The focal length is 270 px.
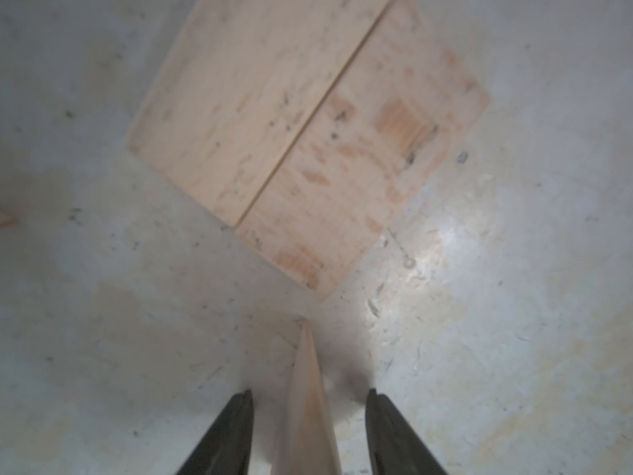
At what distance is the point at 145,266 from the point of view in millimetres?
71

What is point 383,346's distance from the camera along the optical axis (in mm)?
86

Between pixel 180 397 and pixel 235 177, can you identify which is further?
pixel 180 397

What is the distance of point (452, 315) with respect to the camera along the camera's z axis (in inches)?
3.42

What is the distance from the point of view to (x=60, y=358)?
0.245 ft

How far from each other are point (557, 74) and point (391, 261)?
0.058 m

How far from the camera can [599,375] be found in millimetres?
102

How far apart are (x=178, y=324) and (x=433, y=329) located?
0.080 meters

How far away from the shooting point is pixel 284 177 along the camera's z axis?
0.208ft

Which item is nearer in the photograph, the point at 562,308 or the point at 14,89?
the point at 14,89

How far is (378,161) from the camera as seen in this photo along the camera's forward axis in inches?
2.59

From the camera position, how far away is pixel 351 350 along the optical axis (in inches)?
3.34

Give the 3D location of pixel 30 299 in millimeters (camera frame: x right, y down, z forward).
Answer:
(-81, 16, 69)

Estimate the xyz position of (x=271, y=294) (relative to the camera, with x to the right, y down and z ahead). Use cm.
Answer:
(-1.3, 1.6, 7.7)

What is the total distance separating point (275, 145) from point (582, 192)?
8.7cm

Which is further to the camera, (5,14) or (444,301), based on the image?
(444,301)

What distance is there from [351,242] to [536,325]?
0.073m

